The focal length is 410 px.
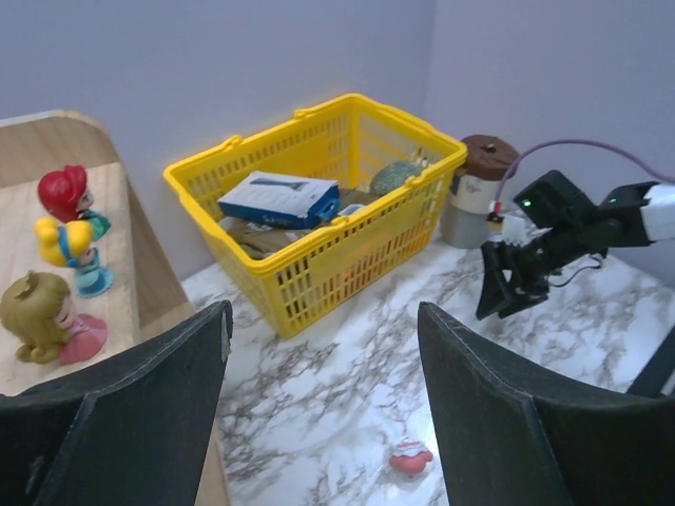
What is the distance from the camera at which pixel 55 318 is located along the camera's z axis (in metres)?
0.218

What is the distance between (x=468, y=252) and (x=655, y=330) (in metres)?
0.355

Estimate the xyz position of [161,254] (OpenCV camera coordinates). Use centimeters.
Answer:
(-20.7, -0.4, 47.8)

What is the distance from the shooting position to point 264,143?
80.1 centimetres

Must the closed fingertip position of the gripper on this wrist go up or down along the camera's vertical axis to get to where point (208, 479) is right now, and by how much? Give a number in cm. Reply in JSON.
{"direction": "down", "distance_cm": 19.1}

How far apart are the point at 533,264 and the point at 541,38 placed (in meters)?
0.484

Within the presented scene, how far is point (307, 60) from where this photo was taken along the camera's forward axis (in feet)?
2.604

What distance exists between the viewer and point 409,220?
75.7cm

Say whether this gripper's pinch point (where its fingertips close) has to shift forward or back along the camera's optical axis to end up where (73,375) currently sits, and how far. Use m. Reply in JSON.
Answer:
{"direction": "back", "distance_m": 0.065}

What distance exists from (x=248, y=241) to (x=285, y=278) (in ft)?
0.266

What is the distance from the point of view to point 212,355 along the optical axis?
129 millimetres

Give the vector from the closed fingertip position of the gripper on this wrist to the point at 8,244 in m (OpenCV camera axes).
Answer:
(-0.246, -0.029, 0.162)

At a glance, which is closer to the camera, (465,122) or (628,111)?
(628,111)

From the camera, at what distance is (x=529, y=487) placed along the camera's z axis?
66 mm

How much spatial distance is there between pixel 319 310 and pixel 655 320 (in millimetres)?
612

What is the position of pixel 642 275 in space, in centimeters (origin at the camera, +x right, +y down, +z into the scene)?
(60.5, 3.5, 81.7)

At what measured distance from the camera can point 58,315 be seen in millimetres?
219

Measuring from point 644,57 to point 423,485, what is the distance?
772 millimetres

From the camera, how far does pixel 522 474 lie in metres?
0.066

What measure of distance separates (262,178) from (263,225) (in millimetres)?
112

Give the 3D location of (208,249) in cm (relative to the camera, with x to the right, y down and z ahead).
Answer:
(-27.9, -1.9, 87.3)

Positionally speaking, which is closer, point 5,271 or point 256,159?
point 5,271

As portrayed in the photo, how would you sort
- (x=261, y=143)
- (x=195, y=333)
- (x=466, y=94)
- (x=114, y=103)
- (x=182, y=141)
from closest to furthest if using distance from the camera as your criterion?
(x=195, y=333) → (x=114, y=103) → (x=182, y=141) → (x=261, y=143) → (x=466, y=94)

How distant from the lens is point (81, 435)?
6.6cm

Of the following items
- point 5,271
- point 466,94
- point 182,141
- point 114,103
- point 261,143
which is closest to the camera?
point 5,271

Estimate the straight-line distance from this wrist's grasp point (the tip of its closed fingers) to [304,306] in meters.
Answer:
0.557

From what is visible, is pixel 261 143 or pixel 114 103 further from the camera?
pixel 261 143
